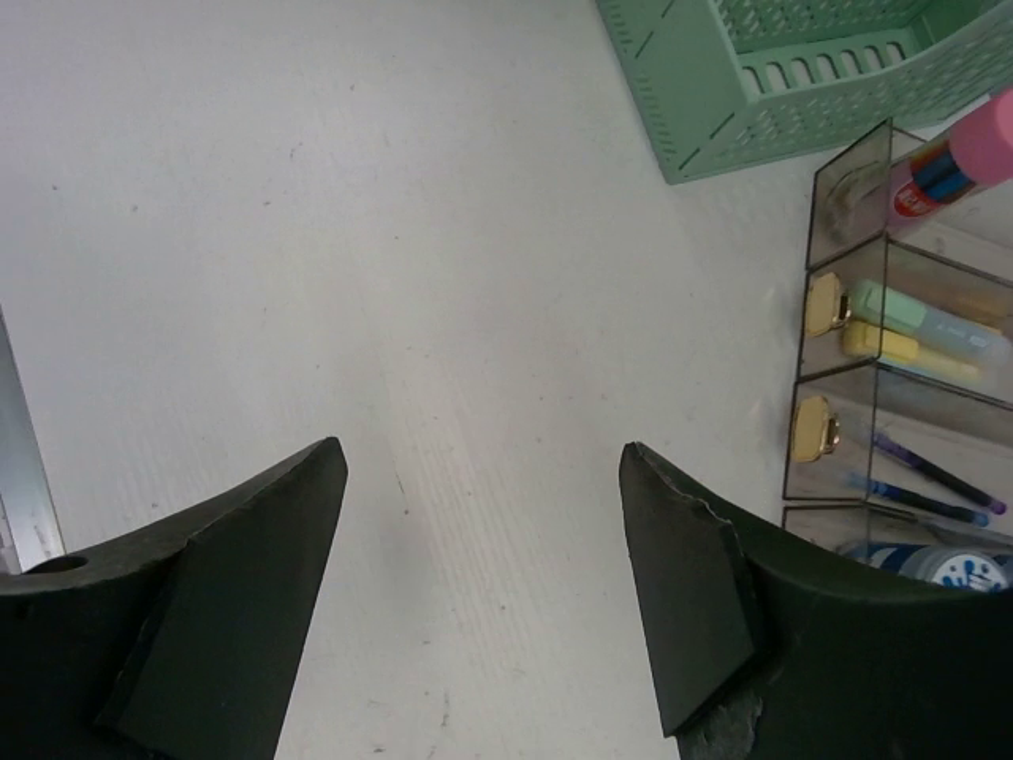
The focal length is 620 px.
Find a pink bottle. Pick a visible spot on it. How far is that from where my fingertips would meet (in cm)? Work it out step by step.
Where the fingertips would meet: at (480, 458), depth ≈ 14.9 cm
Pink bottle: at (969, 159), depth ≈ 33.3 cm
Ahead = object depth − fingertip depth = 33.3 − 14.9 = 18.4 cm
Right of the fingertips ≈ 25.8 cm
Down from the fingertips ≈ -14.2 cm
Straight-line distance = √(ahead² + right² + down²) = √(18.4² + 25.8² + (-14.2)²) = 34.7 cm
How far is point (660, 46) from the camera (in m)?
0.373
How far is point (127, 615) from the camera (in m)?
0.066
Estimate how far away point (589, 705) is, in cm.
32.8
